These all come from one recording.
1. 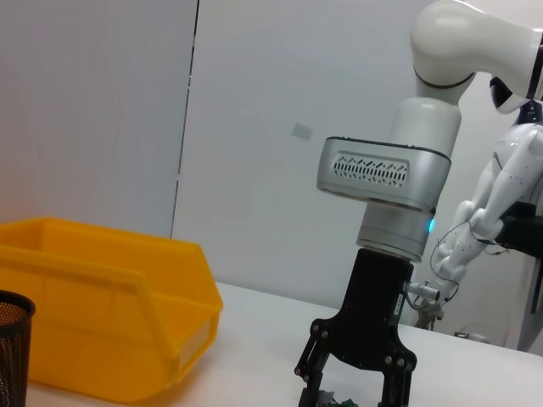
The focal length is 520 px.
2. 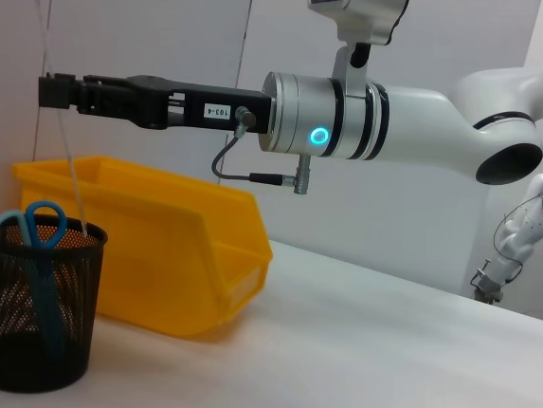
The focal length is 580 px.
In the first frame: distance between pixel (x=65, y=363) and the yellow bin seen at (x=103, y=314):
2.3 in
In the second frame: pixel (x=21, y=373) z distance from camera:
15.3 in
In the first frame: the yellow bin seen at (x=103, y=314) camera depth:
16.7 in
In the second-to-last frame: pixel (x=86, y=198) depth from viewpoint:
25.4 in
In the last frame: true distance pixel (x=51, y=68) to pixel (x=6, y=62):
2.1 in
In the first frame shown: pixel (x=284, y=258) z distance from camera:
32.7 in
